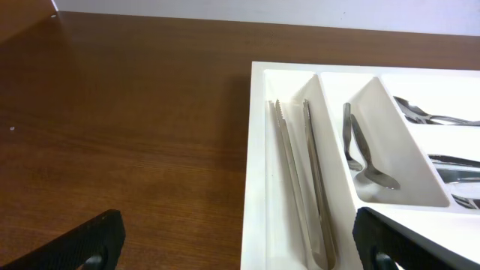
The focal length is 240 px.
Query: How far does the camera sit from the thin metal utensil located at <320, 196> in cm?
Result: 25.4
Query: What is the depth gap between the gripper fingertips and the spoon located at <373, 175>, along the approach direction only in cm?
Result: 15.0
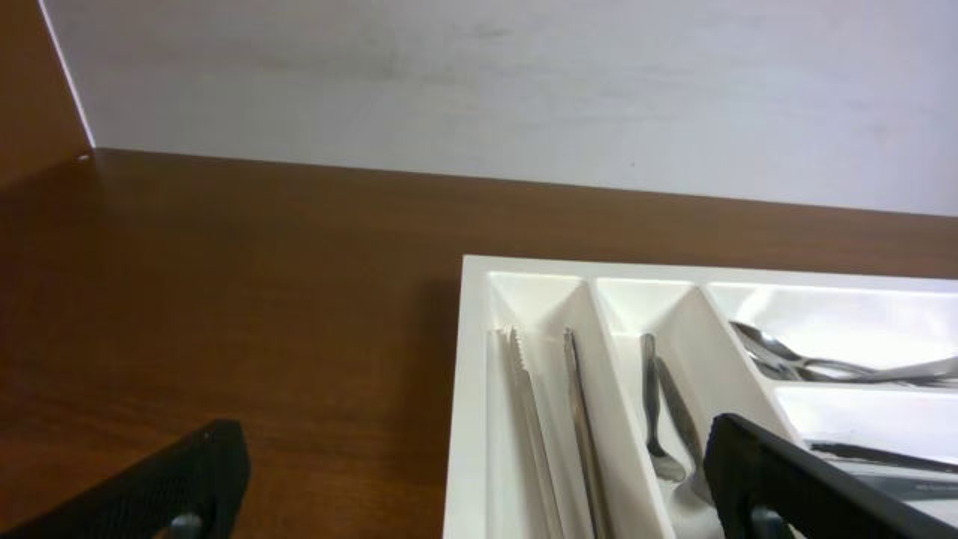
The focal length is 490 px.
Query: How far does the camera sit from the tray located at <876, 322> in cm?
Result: 36.6
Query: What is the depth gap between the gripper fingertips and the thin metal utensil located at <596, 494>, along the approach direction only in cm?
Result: 10.9
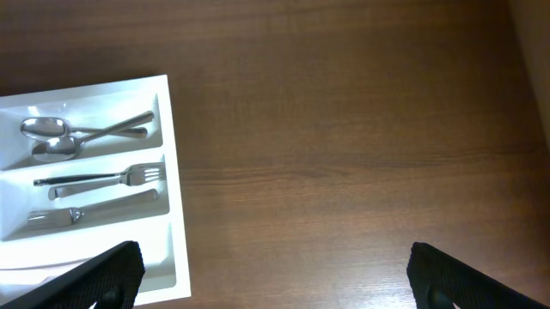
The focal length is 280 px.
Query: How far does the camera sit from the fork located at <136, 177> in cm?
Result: 45.2
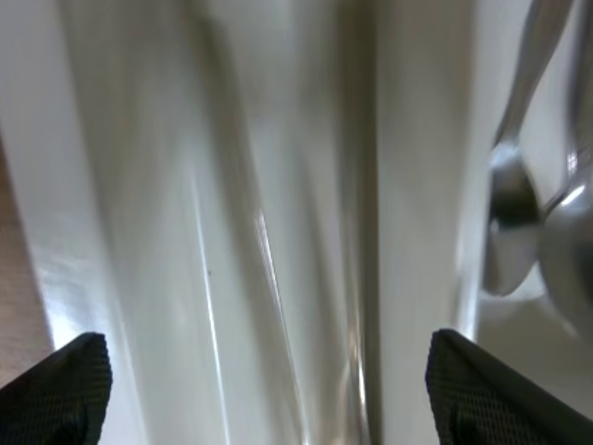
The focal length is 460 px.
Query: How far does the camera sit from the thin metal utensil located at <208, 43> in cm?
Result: 13.0
